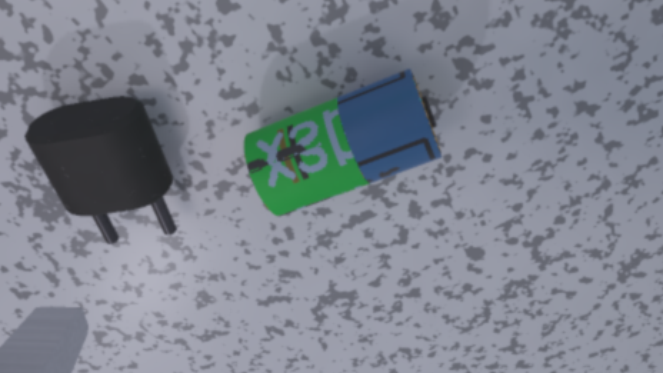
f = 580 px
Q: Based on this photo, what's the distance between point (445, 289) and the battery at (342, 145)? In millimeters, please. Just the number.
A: 94
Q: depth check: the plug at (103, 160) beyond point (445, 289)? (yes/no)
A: No.
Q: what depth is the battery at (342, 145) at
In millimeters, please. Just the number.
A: 151
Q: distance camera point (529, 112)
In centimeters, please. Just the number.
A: 17.5
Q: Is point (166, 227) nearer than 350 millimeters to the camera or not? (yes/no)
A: Yes.
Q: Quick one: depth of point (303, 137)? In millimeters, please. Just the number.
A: 154
